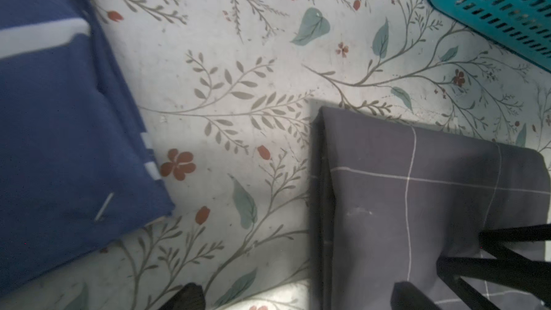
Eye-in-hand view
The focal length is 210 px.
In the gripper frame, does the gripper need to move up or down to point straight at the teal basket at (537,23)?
Up

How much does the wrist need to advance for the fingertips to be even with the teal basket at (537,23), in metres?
0.147 m

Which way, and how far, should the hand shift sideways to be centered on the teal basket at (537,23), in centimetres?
Right by 20.5 cm

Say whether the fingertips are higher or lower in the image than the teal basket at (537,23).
Lower

